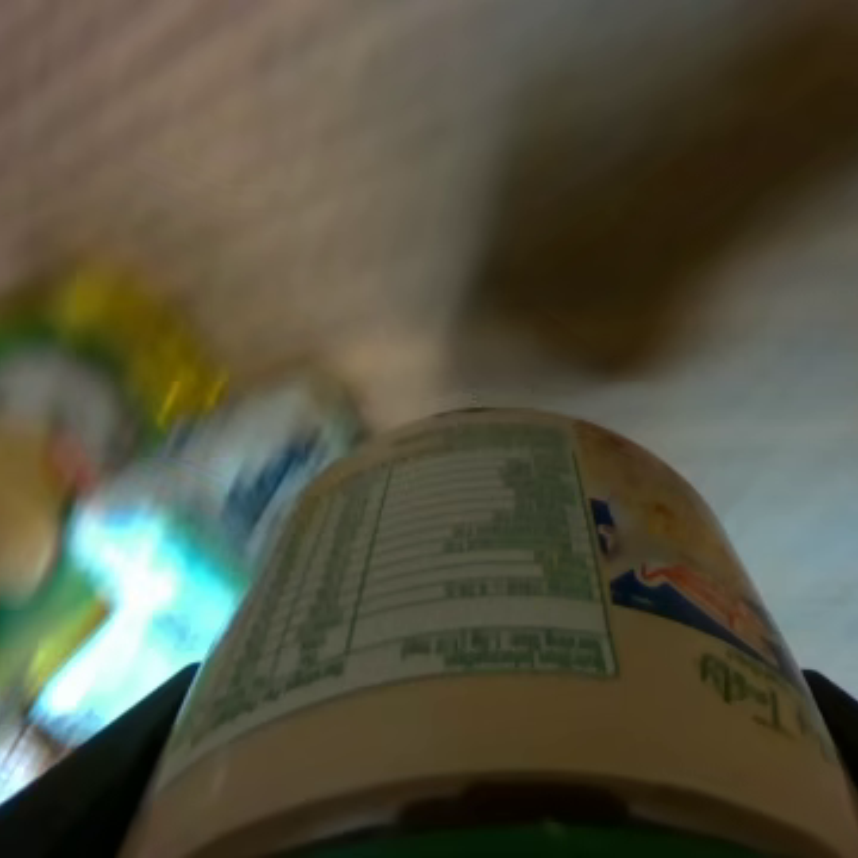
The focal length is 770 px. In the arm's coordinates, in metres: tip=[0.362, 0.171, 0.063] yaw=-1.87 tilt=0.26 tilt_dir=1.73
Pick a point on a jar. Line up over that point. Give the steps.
Jar: pixel (489, 623)
Spot straight below the gripper: (611, 426)
Error right in the picture ≈ 0.001 m
Error up in the picture ≈ 0.031 m, ignoring height (the point only appears below the landing spot because of the viewpoint)
Picture right, in the arm's axes = (cos(yaw), sin(yaw)) = (cos(-1.87), sin(-1.87)) = (-0.295, -0.956)
Picture up, in the arm's axes = (-sin(yaw), cos(yaw)) = (0.956, -0.295)
Move = error right × picture right + error up × picture up = 0.001 × (-0.295, -0.956) + 0.031 × (0.956, -0.295) = (0.029, -0.010) m
New position = tip + move = (0.362, 0.171) + (0.029, -0.010) = (0.391, 0.161) m
Distance to move = √(0.029² + (-0.010)²) = 0.031 m
Lined up before the move (within 0.02 m)? 0.031 ≥ 0.02, so no
